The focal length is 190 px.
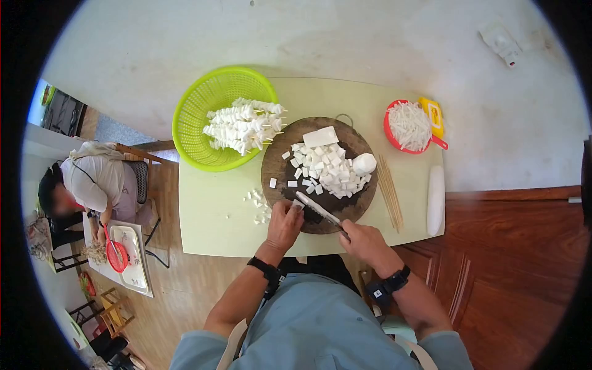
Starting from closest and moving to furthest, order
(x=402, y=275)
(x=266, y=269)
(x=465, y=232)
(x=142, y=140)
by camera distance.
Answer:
1. (x=402, y=275)
2. (x=266, y=269)
3. (x=465, y=232)
4. (x=142, y=140)

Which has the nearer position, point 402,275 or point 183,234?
point 402,275

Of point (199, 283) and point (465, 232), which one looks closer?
point (465, 232)

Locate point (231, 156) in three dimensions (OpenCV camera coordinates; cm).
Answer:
(-22.9, -7.8, 52.3)

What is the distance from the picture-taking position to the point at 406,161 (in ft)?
1.950

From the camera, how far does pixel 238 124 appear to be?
1.389ft

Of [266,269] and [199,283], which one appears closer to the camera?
[266,269]

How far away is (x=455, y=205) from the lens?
21.74 inches

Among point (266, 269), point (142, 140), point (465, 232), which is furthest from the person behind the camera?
point (142, 140)

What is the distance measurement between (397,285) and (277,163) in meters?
0.423

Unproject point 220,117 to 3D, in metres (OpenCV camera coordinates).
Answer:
(-0.244, -0.179, 0.461)

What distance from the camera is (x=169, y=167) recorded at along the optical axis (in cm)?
110.0

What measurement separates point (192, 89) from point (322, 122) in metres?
0.408

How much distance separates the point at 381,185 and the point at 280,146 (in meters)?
0.340

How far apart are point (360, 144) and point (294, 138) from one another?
19.7cm

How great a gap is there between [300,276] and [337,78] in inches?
25.16

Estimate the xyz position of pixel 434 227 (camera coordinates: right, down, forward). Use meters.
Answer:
(0.446, 0.160, 0.555)

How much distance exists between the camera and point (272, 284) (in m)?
0.401

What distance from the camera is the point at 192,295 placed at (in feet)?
3.467

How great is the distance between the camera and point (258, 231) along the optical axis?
52.6 centimetres

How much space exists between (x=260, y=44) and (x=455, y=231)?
2.878ft

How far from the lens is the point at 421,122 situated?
0.479 meters

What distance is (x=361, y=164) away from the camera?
47.3cm
